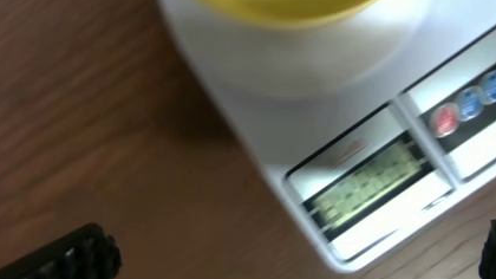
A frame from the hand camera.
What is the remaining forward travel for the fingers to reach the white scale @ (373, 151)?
about 0.093 m
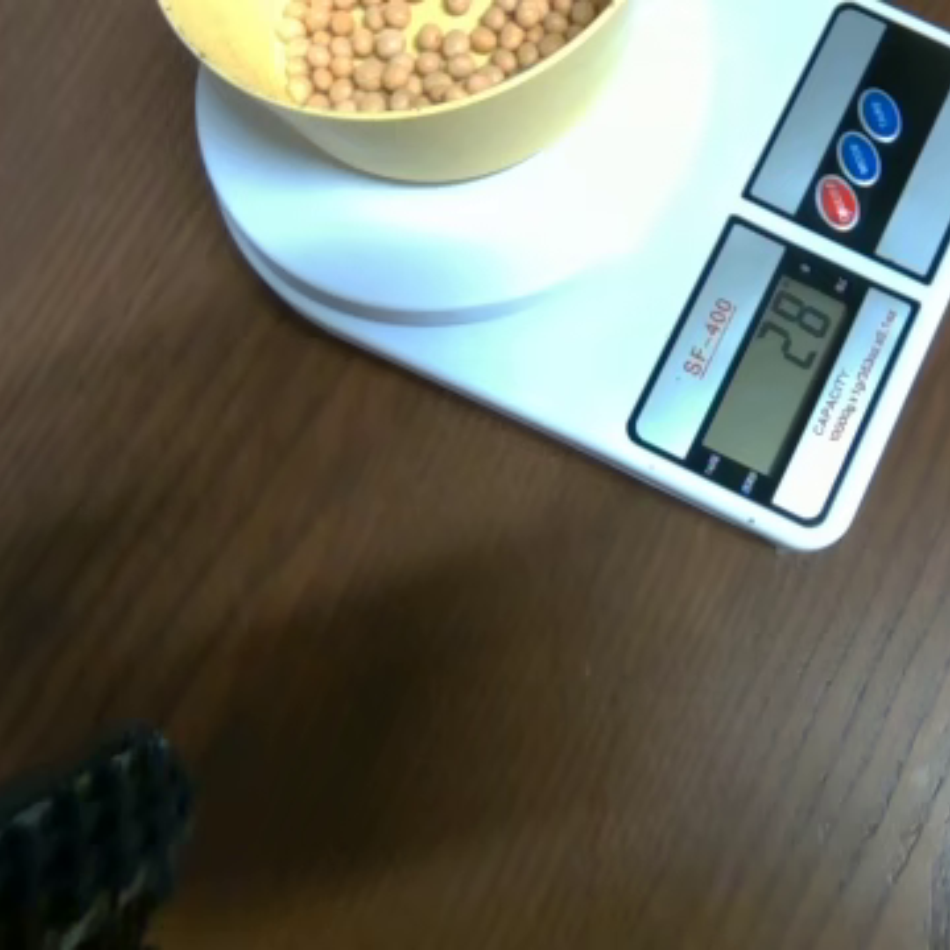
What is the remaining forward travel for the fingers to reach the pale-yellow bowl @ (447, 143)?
about 0.136 m
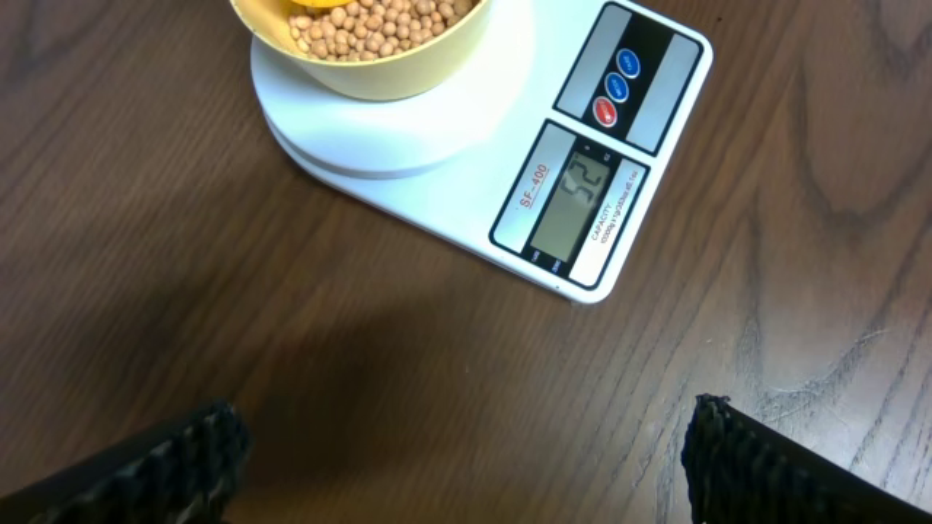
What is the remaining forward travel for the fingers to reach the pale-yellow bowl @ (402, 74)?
about 0.131 m
